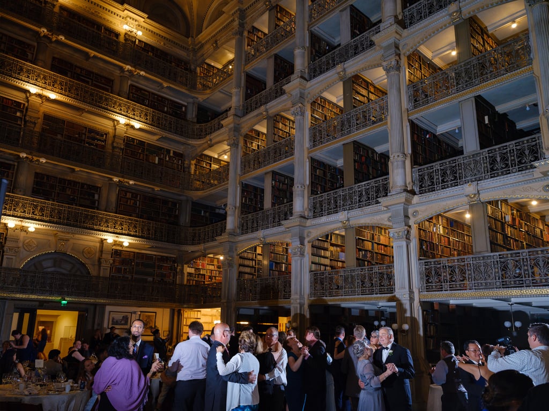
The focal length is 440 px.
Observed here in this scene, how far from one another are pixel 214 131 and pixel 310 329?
42.9ft

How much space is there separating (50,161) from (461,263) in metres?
12.5

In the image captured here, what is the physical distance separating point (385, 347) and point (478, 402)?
1.01m

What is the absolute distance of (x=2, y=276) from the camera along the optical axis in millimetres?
12570

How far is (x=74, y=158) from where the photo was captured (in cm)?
1459

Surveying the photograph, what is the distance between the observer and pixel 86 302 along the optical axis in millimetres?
13891

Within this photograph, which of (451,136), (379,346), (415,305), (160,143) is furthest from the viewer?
(160,143)

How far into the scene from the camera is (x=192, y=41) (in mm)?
18953

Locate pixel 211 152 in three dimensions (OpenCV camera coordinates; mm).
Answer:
(-2633, -2229, 18438)

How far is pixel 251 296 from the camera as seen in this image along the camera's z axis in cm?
1368

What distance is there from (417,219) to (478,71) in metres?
3.40

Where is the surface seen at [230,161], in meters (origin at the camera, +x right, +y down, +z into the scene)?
(-1.56, -1.58, 15.73)

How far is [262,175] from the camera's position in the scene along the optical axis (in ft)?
49.5

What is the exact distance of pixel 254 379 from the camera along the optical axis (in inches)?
156

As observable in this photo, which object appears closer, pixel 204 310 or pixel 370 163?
pixel 370 163

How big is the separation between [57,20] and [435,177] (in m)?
13.2

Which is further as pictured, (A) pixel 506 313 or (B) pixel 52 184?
(B) pixel 52 184

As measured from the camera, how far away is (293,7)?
15.7 m

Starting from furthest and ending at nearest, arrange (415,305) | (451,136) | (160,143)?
(160,143) > (451,136) > (415,305)

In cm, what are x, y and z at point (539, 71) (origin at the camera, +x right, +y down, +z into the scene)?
(503, -255, 839)

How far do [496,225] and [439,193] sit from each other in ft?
5.49

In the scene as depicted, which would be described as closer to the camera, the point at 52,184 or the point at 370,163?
the point at 370,163

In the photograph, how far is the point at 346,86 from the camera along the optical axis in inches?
492
